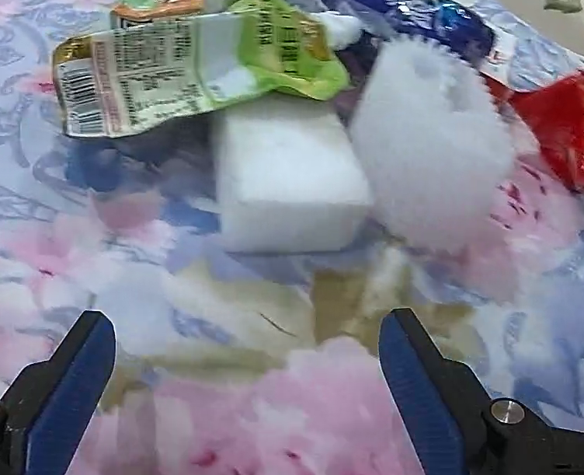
**Question:** Estimate how far from the lens pixel (285, 420) is.
**Answer:** Approx. 13.6 cm.

**Question:** So how far away from us is pixel (361, 277) in this picture?
**Answer:** Approx. 17.4 cm.

**Question:** In three-dimensional space, how far apart are pixel (321, 309) and pixel (152, 467)?
**Answer:** Approx. 7.6 cm.

**Question:** Need to know how much deeper pixel (321, 309) is than pixel (152, 467).
**Answer:** Approx. 4.4 cm.

**Question:** So how far is pixel (233, 455) from pixel (577, 460)?
**Answer:** Approx. 9.1 cm.

**Question:** Depth to pixel (513, 263), please.
**Answer:** Approx. 19.8 cm.

